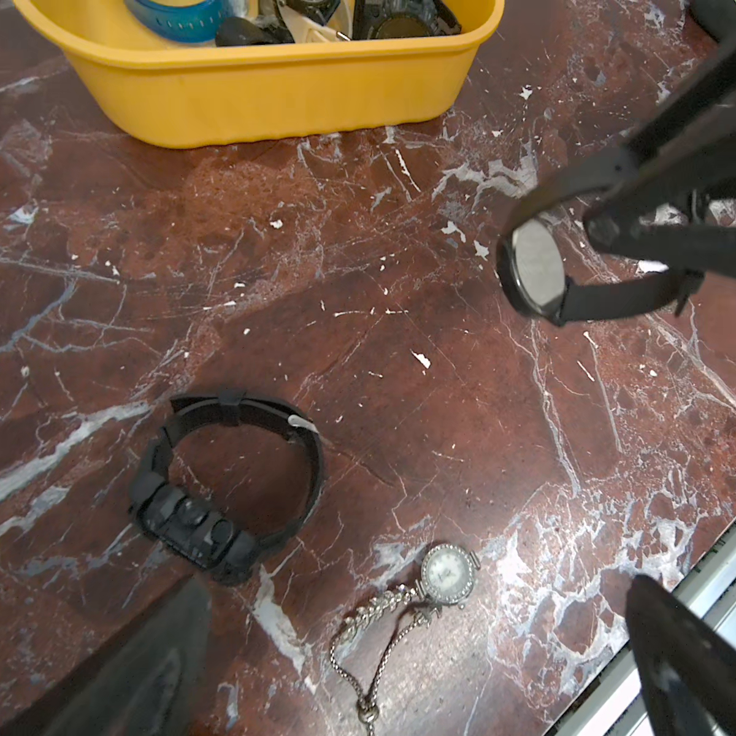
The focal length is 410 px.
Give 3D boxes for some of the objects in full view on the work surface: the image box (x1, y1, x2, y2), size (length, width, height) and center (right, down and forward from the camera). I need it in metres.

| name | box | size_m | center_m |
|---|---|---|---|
| black strap bracelet | [129, 389, 324, 585] | [0.074, 0.065, 0.052] | [-0.056, 0.040, 0.187] |

